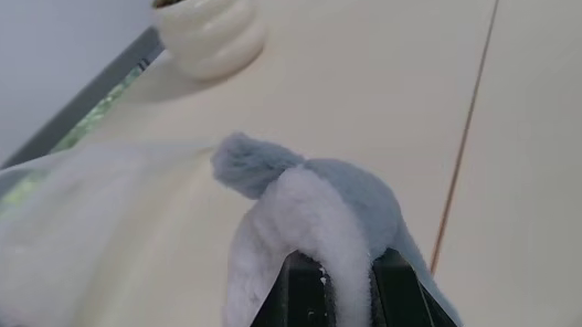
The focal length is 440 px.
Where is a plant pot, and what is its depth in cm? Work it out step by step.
Position in the image: (213, 30)
Endpoints: (172, 53), (254, 1)
Apparent size = √((254 - 172)² + (53 - 1)²) = 97 px
Real size ≈ 9.6 cm
Depth = focal length · real size / apparent size = 440 · 9.6 / 97 = 43.5 cm
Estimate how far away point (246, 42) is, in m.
0.429
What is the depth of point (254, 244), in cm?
9.8
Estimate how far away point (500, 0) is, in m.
0.344
